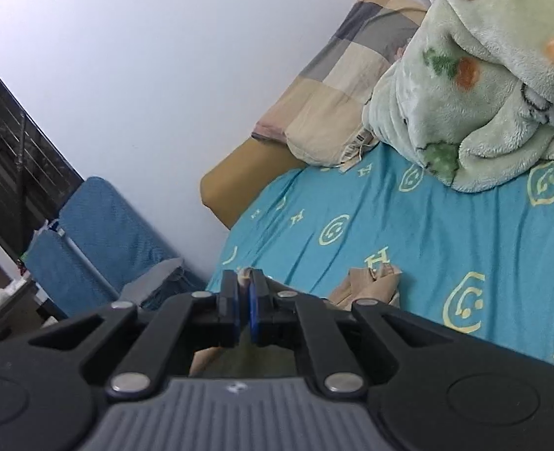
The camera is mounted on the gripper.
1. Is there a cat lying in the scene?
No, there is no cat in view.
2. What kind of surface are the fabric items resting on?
A bed with a teal patterned sheet
3. How much distance separates the camera from the surface at (x=81, y=112)? Give it in meters. Number only.
1.315
4. What's nearer the camera in this picture, the surface at (x=195, y=436) or the surface at (x=502, y=336)?
surface at (x=195, y=436)
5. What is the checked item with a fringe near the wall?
A plaid blanket
6. Is the camera more than 0.3 m away from the pale green fleece blanket at pixel (x=493, y=92)?
yes
7. How far away does the surface at (x=26, y=100) sit from the point where this was shot? Give it in meters. Number only.
1.298
